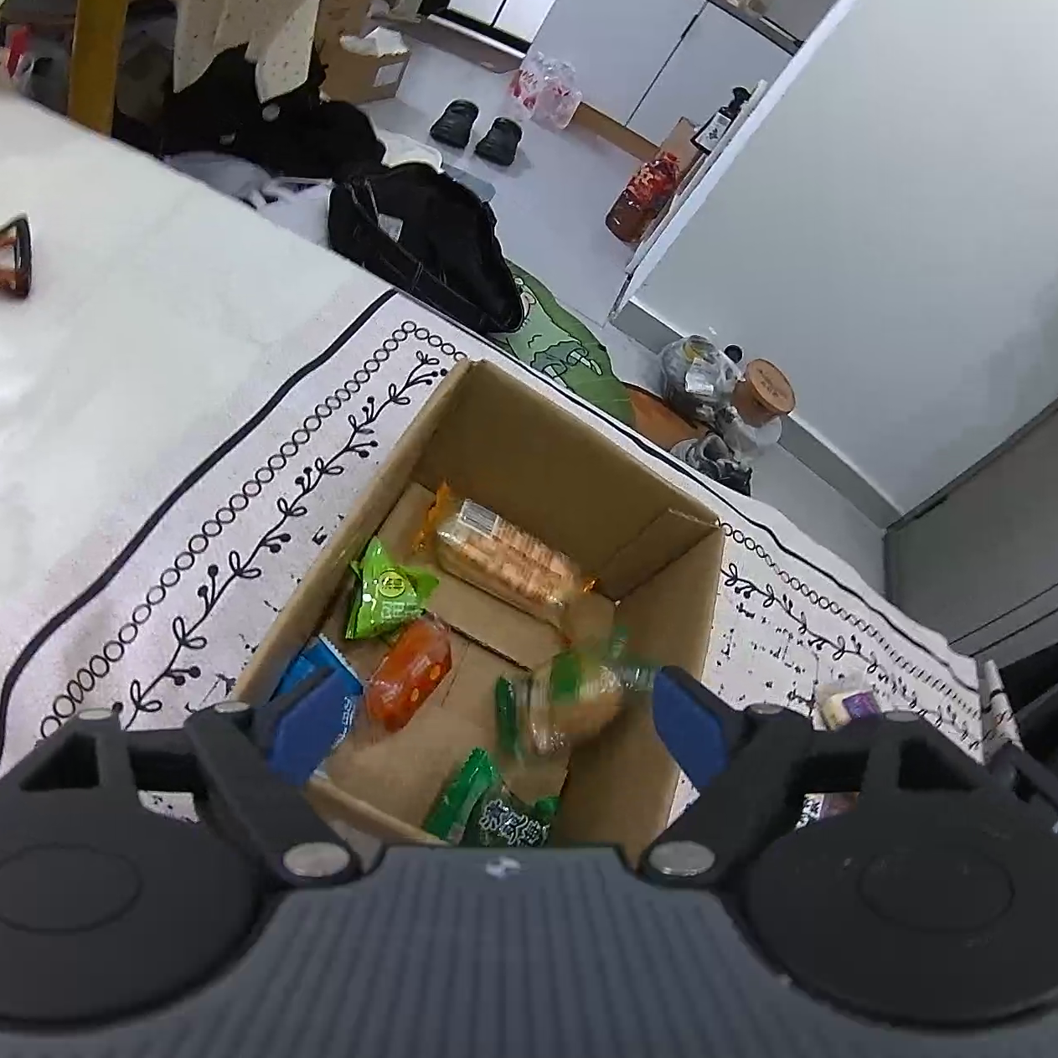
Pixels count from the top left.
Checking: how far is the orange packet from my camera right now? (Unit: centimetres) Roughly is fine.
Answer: Approximately 25 centimeters
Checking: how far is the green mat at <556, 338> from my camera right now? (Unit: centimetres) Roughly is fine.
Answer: Approximately 117 centimeters
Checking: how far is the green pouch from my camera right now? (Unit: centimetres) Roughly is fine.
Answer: Approximately 26 centimeters
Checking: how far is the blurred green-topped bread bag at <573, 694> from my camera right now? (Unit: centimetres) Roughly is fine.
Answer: Approximately 26 centimeters
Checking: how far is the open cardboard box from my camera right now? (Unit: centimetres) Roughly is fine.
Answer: Approximately 27 centimeters
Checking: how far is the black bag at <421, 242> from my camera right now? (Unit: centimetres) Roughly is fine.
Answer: Approximately 87 centimeters
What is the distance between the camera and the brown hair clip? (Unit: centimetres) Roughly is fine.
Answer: Approximately 28 centimeters
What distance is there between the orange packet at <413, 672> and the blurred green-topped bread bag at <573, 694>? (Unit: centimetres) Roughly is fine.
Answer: Approximately 7 centimeters
